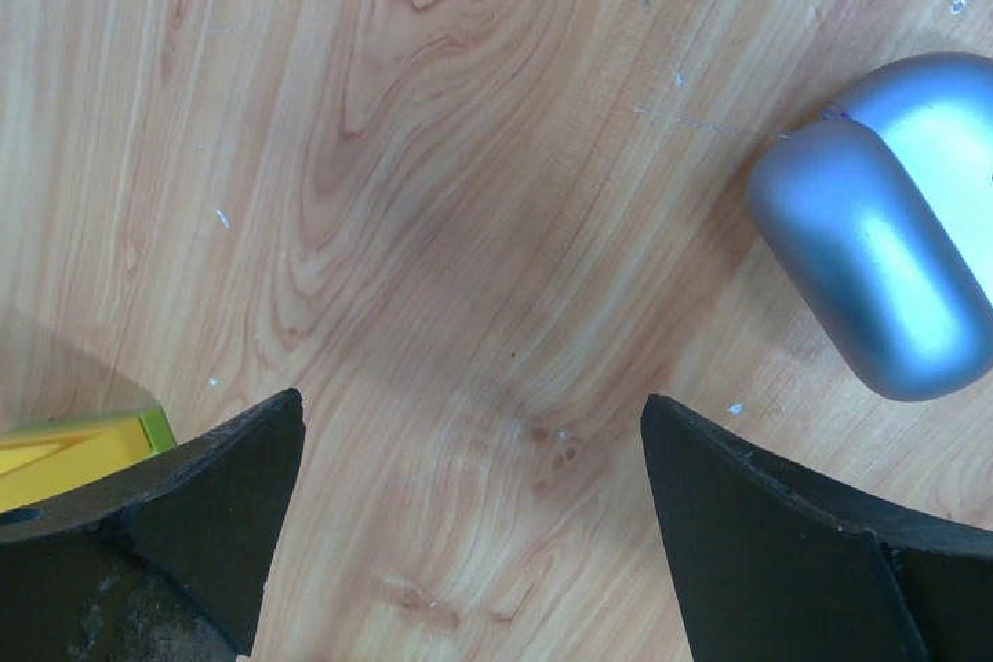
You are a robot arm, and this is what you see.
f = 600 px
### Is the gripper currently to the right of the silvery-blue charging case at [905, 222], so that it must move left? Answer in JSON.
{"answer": false}

